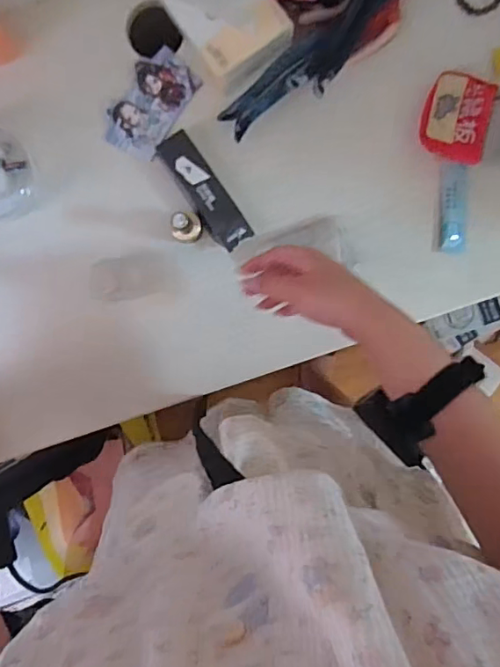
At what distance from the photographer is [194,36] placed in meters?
0.557

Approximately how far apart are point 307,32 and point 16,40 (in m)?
0.325

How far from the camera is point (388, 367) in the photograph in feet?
1.441

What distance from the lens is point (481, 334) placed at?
1.381m

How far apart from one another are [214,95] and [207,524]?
46.9 cm

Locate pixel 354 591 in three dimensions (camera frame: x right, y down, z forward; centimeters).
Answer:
(4.3, 10.5, 21.7)

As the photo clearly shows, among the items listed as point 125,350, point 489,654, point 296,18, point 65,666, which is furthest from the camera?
point 125,350

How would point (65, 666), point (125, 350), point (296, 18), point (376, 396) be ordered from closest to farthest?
point (65, 666) → point (376, 396) → point (296, 18) → point (125, 350)

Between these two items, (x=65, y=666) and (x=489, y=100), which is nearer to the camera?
(x=65, y=666)

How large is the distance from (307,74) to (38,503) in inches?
35.09

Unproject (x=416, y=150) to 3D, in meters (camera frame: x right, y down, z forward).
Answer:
(0.192, -0.210, 0.630)

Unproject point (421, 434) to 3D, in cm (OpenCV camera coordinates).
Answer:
(13.1, 7.7, 41.0)

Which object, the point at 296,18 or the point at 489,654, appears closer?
the point at 489,654

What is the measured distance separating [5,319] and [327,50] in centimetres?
47.3

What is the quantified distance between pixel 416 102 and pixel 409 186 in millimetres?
92

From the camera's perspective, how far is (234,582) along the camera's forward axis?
30.5 cm

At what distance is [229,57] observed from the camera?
53.7 centimetres

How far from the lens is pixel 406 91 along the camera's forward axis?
0.620m

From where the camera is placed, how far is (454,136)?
587 millimetres

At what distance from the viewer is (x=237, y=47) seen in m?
0.531

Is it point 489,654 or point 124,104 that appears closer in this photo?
point 489,654

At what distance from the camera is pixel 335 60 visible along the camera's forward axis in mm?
568

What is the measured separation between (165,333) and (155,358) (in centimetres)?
3.3
